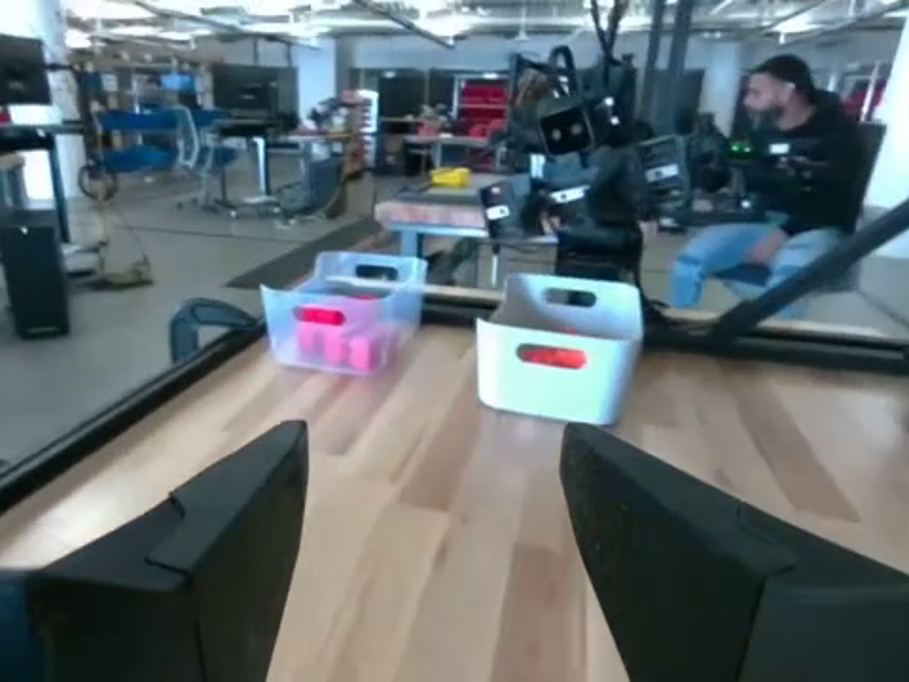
The distance from the fingertips to the white bin at (561, 349) is 42.5cm.
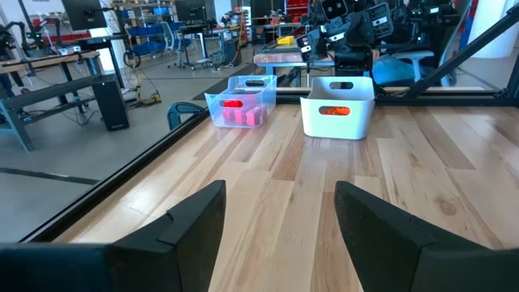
The distance from the fingertips to the white bin at (336, 109) is 42.0cm.
